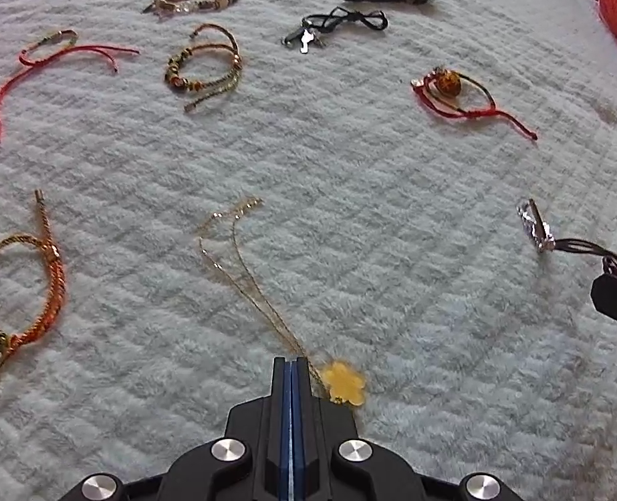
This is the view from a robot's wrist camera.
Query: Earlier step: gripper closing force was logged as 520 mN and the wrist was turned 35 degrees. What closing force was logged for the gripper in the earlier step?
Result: The gripper's closing force was logged as 520 mN.
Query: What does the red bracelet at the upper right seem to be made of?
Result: Braided cord with a bead
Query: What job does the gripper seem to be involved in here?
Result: Picking up or sorting jewellery
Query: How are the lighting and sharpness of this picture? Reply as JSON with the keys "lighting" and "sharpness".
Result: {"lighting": "fairly even, no harsh shadows", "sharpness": "slightly soft"}
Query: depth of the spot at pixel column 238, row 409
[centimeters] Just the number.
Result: 9.3
